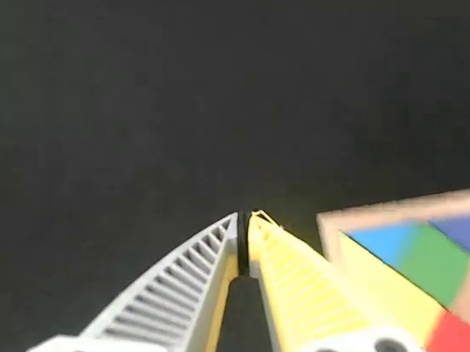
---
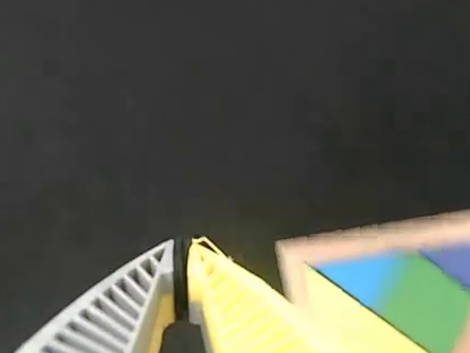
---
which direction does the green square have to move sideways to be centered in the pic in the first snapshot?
left

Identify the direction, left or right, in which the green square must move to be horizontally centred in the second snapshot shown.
left

